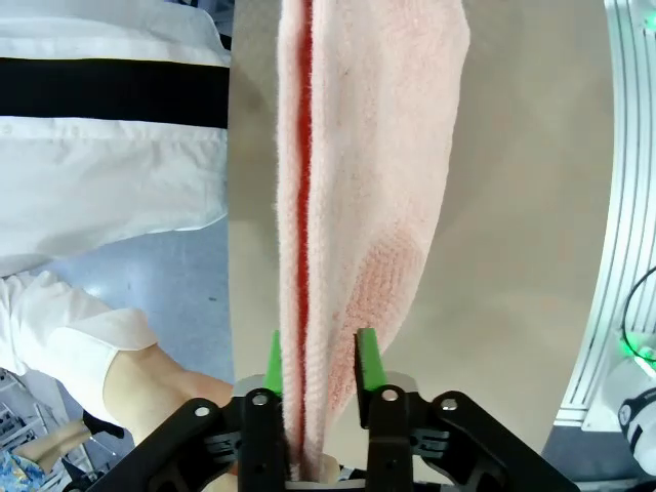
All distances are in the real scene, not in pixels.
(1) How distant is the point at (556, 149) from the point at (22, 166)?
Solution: 25.8 in
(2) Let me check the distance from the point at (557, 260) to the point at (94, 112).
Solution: 25.0 in
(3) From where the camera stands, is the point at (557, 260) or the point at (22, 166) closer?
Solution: The point at (22, 166)
